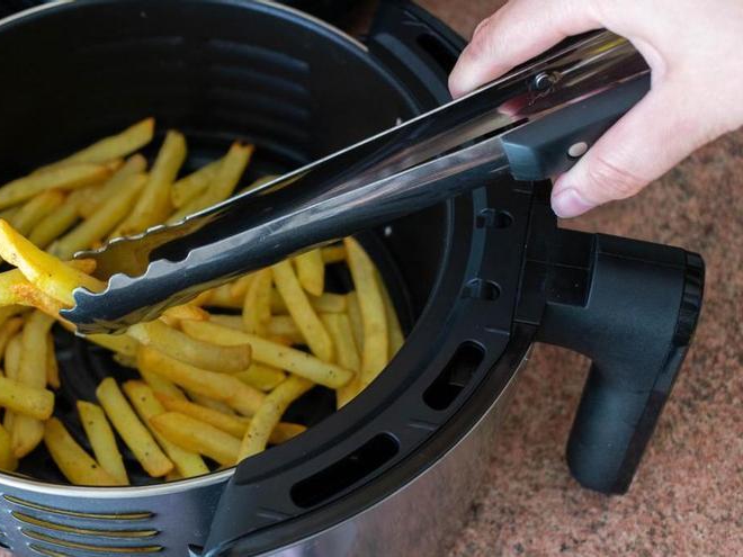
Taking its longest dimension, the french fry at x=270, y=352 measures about 0.07 m.
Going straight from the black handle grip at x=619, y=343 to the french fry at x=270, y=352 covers 0.14 m.
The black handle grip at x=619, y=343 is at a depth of 0.53 m.
